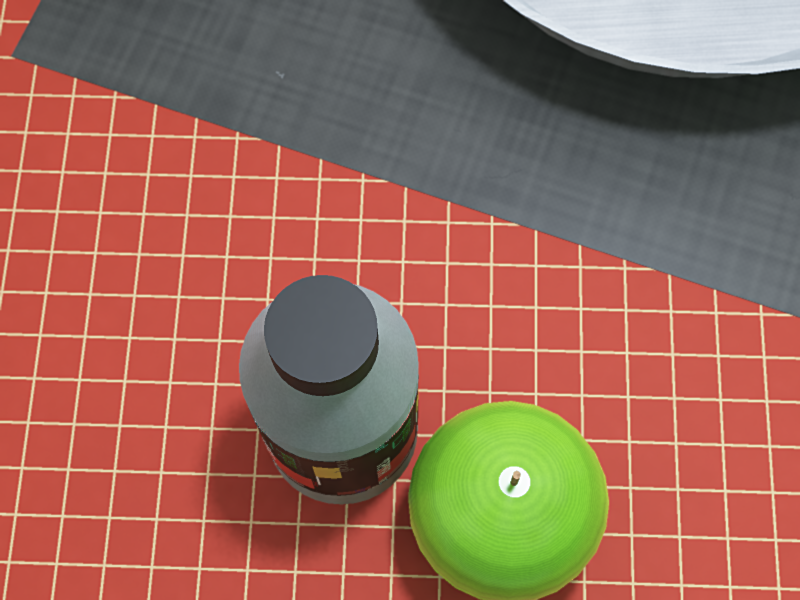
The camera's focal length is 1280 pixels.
Tell me the distance from the camera to pixel 429,457. Use centimetres.
approx. 39.2 centimetres

How far is pixel 258,300 from where the picture was taken? Use centimetres.
approx. 45.7 centimetres

Find how much deeper pixel 464,77 is than the bottle near 333,388 in this image. Use centimetres.
approx. 14.6 centimetres

Could you check if pixel 439,535 is closer to the camera than 20 centimetres? Return a boolean.
false

Please tell me the depth of pixel 159,316 as seen from the camera. Use centimetres.
approx. 45.5 centimetres

